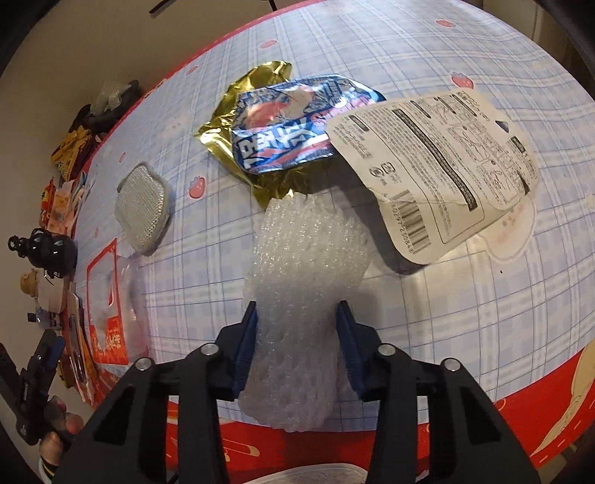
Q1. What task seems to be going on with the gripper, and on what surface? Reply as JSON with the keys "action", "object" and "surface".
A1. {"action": "grasping", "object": "bubble wrap", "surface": "table with a checked tablecloth"}

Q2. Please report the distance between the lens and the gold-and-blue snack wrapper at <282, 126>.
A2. ~0.149 m

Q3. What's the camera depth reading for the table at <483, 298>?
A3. ~0.112 m

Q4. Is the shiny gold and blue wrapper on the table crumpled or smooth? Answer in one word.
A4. Crumpled

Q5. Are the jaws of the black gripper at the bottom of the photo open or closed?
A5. The gripper's jaws are open, with one on each side of the bubble wrap.

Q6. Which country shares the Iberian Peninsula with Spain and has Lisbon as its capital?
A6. Portugal shares the Iberian Peninsula with Spain and has Lisbon as its capital.

